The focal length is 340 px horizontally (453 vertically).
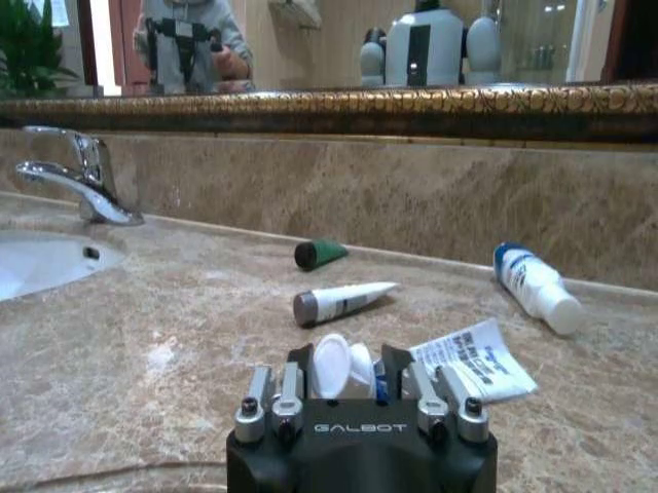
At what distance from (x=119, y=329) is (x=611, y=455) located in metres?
0.348

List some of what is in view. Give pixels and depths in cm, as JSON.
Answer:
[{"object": "small pale tube", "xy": [339, 300], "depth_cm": 30.9}, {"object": "white bottle", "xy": [535, 286], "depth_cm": 31.6}]

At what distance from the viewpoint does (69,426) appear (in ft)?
0.612

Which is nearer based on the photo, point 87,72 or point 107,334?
point 107,334

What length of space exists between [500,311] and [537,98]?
21.1 centimetres

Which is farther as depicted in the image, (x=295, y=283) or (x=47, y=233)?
(x=47, y=233)

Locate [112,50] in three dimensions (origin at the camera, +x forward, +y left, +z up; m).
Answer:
(2.259, 1.485, 1.025)

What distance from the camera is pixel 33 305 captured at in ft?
1.047

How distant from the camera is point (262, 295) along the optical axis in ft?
1.173

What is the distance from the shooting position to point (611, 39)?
125.7cm

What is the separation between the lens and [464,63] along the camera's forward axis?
1.208 m

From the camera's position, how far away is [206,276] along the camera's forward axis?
397 mm

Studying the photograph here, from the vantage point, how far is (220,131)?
0.602 meters

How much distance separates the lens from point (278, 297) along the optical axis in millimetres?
355

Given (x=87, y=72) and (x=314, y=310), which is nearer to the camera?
(x=314, y=310)

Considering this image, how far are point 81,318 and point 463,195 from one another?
0.449 m

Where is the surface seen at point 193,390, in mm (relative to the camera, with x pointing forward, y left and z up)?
(218, 90, -67)
